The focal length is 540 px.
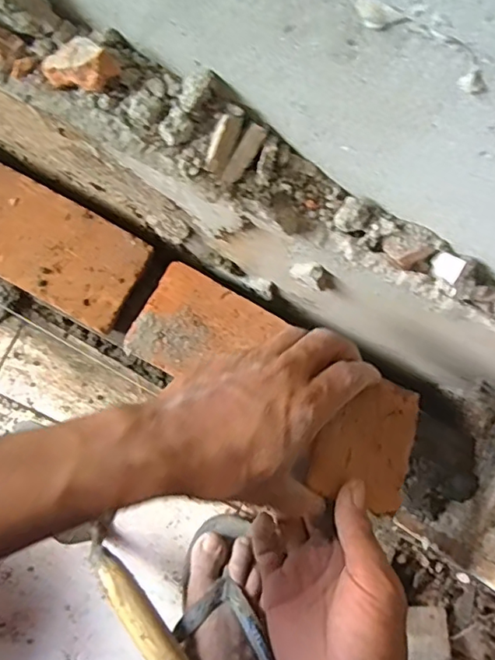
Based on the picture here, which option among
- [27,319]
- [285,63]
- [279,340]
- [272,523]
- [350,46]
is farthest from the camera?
[27,319]

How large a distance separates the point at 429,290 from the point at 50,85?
0.845ft

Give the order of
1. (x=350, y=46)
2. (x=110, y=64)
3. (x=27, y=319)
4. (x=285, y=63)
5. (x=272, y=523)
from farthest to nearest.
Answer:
(x=27, y=319), (x=272, y=523), (x=110, y=64), (x=285, y=63), (x=350, y=46)

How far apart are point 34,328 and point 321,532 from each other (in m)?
0.38

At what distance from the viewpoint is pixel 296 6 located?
0.21 meters

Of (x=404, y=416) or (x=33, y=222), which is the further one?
(x=33, y=222)

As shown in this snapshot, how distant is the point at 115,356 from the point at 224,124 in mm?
362

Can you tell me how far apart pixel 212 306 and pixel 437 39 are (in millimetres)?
310

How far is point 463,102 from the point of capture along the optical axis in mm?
218

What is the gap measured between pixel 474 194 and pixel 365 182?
6.1 centimetres

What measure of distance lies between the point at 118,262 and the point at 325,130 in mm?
248

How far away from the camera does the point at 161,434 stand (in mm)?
295

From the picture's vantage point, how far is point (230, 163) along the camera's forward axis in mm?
305

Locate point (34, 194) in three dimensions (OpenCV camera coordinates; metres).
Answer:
(-0.195, -0.124, 0.472)

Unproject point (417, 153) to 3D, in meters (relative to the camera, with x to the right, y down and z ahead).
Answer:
(0.082, -0.087, 0.265)

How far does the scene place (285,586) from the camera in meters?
0.39

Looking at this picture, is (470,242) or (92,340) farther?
(92,340)

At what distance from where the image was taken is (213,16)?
0.787 feet

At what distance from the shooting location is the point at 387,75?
0.22m

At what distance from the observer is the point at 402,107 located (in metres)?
0.24

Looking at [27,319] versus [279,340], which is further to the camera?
[27,319]

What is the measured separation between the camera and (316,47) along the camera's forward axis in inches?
8.98

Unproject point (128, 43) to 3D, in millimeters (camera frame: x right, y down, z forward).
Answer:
(-68, -164, 294)
